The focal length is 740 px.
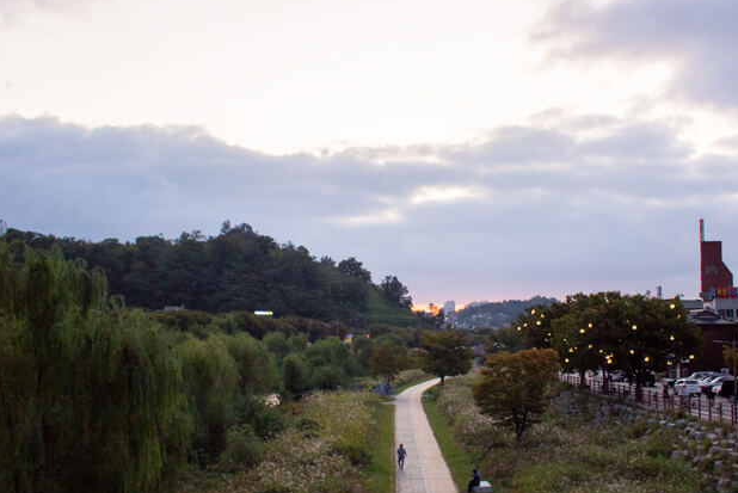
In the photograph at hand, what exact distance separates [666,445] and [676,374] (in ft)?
139

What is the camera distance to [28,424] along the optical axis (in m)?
17.4

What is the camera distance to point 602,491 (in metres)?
27.3

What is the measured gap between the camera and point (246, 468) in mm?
35054

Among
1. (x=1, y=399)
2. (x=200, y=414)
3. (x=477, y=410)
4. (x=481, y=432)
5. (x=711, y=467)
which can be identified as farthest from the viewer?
(x=477, y=410)

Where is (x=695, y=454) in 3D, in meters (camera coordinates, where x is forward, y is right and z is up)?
(30.45, 14.00, -8.92)

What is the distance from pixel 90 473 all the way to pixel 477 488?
1884 centimetres

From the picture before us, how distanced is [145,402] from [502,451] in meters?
24.3

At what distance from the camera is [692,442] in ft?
104

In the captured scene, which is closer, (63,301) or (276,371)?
(63,301)

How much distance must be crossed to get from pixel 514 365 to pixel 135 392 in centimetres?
2700

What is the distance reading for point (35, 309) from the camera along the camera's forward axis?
1863cm

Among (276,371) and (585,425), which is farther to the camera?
(276,371)

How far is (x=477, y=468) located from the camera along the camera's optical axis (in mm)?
35899

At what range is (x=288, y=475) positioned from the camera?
3162cm

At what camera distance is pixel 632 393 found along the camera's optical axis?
173 ft

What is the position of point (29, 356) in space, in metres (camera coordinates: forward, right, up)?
(18.25, -8.11, -2.65)

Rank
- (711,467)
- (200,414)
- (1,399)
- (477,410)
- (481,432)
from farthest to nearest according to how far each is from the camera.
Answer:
(477,410) → (481,432) → (200,414) → (711,467) → (1,399)

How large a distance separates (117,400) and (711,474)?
22095mm

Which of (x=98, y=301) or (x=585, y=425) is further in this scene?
(x=585, y=425)

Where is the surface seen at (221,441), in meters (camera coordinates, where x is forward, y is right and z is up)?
(38.80, -7.61, -10.17)

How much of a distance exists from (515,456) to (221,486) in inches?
581

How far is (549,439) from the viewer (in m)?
40.8
